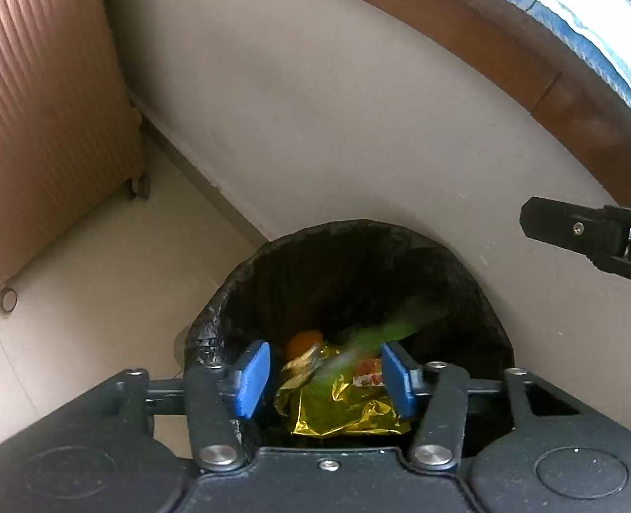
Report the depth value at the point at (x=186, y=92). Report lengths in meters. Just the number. 0.54
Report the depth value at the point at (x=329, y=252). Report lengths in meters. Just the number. 0.37
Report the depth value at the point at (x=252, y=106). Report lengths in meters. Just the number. 0.44
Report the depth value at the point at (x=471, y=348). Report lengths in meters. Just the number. 0.37
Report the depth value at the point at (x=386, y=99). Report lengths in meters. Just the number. 0.29
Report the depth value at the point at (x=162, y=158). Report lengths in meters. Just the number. 0.80
